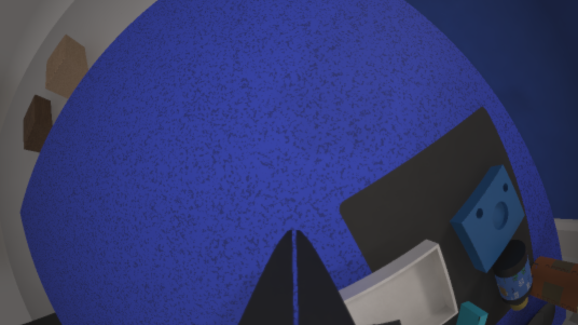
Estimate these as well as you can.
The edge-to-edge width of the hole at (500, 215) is 33 mm.
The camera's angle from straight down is 9°.
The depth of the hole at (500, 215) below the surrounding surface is 7 mm.
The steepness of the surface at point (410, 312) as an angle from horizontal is 0°.
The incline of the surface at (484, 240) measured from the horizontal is 0°.
